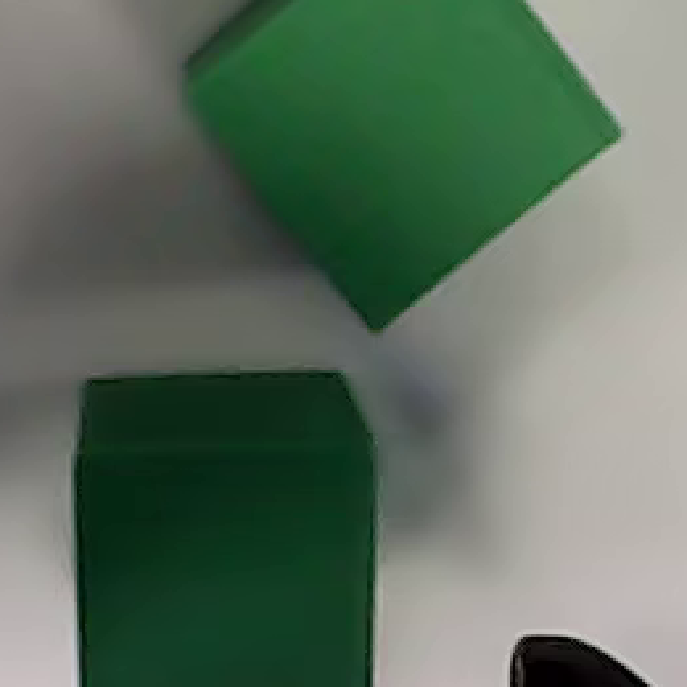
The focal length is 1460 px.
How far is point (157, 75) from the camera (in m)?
0.105
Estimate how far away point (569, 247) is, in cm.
11.6
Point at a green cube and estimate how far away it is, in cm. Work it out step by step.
Pixel: (223, 484)
Edge pixels: (76, 552), (375, 544)
Size in the image = sqrt((375 - 76)**2 + (552 - 544)**2) = 299 px
Physical size ~ 2.1 cm
Depth = focal length * physical size / size in the image = 1460 * 2.1 / 299 = 10.3 cm
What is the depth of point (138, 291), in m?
0.110
